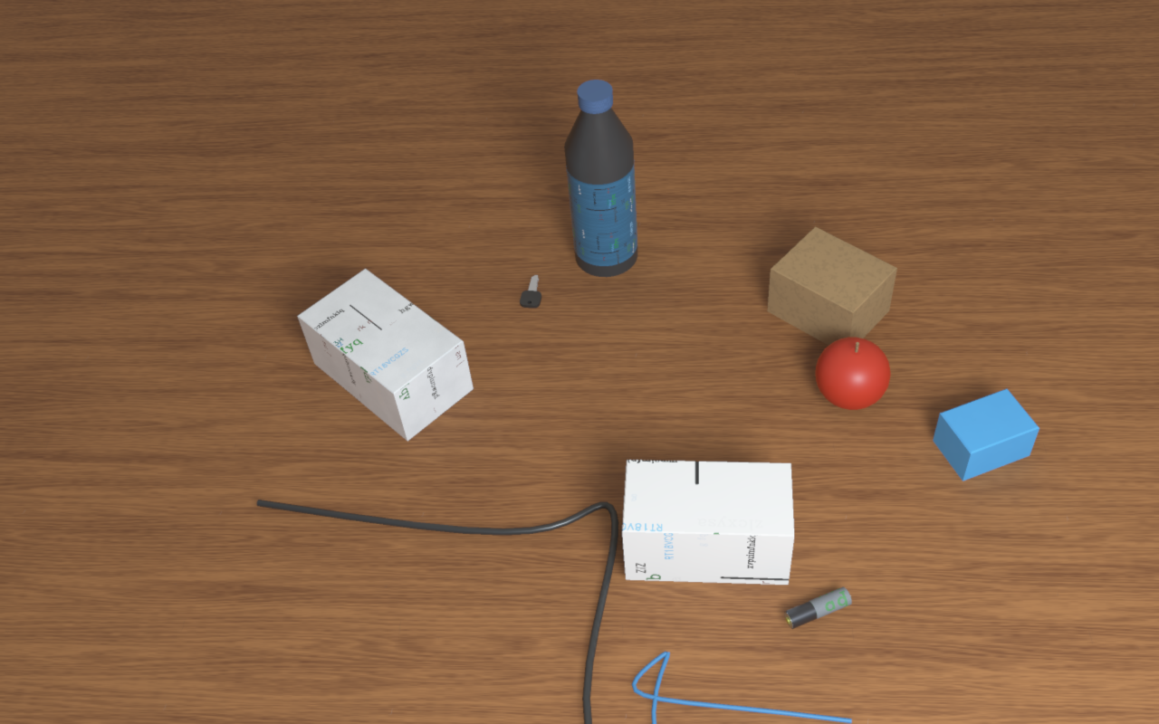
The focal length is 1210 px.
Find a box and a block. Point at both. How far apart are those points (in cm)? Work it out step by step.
Box: pixel (387, 353), depth ≈ 102.7 cm
Block: pixel (985, 434), depth ≈ 96.3 cm
Difference in the image plane ≈ 49.0 cm
Depth difference = 102.7 - 96.3 = 6.4 cm
Distance = √(difference in the image plane² + depth difference²) = √(49.0² + 6.4²) = 49.4 cm
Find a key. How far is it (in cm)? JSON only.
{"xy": [531, 295], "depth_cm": 114.6}
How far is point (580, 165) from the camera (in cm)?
106.0
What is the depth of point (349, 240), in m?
1.22
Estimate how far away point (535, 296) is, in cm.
114.5
